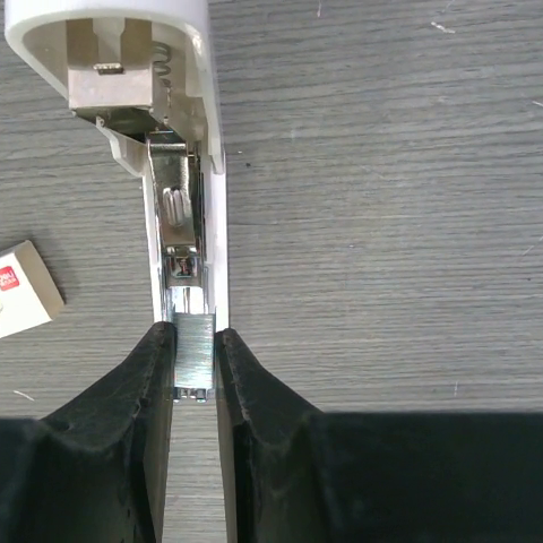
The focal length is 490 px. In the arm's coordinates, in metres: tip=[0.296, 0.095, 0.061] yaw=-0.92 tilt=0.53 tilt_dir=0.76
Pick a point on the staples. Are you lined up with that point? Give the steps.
Staples: at (194, 353)
Spot straight below the gripper: (193, 336)
Error right in the picture: about 0.000 m
Error up in the picture: about -0.004 m
Picture right, in the arm's axes = (cos(yaw), sin(yaw)) = (cos(-0.92), sin(-0.92)) = (0.606, -0.796)
Picture up, in the arm's axes = (-sin(yaw), cos(yaw)) = (0.796, 0.606)
Move = error right * picture right + error up * picture up = 0.000 * (0.606, -0.796) + (-0.004) * (0.796, 0.606) = (-0.003, -0.002) m
Target = tip + move = (0.296, 0.095) + (-0.003, -0.002) = (0.293, 0.093) m
Distance to move = sqrt((-0.003)^2 + (-0.002)^2) = 0.004 m
Lined up (within 0.02 m)? 0.004 < 0.02, so yes
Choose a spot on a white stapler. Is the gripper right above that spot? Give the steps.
White stapler: at (114, 40)
Spot straight below the gripper: (193, 336)
Error right in the picture: about -0.007 m
Error up in the picture: about 0.075 m
Picture right, in the arm's axes = (cos(yaw), sin(yaw)) = (cos(-0.92), sin(-0.92)) = (0.606, -0.796)
Picture up, in the arm's axes = (-sin(yaw), cos(yaw)) = (0.796, 0.606)
Move = error right * picture right + error up * picture up = -0.007 * (0.606, -0.796) + 0.075 * (0.796, 0.606) = (0.055, 0.051) m
Target = tip + move = (0.296, 0.095) + (0.055, 0.051) = (0.351, 0.146) m
Distance to move = sqrt(0.055^2 + 0.051^2) = 0.075 m
Lined up (within 0.02 m)? 0.075 >= 0.02, so no
